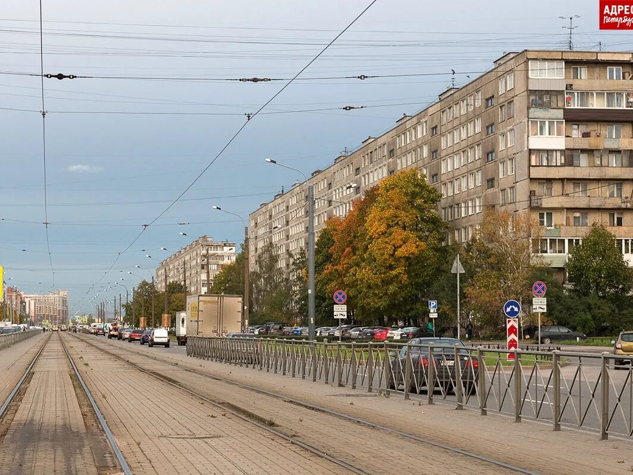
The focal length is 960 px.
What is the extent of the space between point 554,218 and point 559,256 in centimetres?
303

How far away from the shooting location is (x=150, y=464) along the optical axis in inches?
431

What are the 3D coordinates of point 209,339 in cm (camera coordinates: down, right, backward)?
(489, -513, -4592)

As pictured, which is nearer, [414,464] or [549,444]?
[414,464]

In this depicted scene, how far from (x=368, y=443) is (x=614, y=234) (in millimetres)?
63757

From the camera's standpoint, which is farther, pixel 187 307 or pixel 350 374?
pixel 187 307

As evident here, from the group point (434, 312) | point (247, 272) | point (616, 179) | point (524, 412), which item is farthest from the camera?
point (616, 179)

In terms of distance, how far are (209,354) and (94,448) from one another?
33944mm

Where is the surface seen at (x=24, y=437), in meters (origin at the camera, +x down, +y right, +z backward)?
(2.88, -4.20, -13.73)

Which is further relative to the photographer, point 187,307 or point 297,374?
point 187,307

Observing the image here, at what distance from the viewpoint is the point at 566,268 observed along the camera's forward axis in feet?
237

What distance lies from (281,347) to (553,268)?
45.8m

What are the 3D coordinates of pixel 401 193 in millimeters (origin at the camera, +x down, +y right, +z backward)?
(-3638, 6983, -78707)

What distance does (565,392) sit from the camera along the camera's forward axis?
14.4 meters

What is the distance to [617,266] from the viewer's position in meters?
69.1

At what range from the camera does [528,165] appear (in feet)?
237

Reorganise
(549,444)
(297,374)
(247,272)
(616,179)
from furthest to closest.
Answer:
1. (616,179)
2. (247,272)
3. (297,374)
4. (549,444)

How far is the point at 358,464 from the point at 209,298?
48.1 m

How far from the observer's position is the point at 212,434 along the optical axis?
1400 centimetres

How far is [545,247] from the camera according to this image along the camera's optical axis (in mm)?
73675

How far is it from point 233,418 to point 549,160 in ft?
197

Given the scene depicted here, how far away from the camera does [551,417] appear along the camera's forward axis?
14.9 metres

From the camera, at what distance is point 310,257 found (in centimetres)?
3762
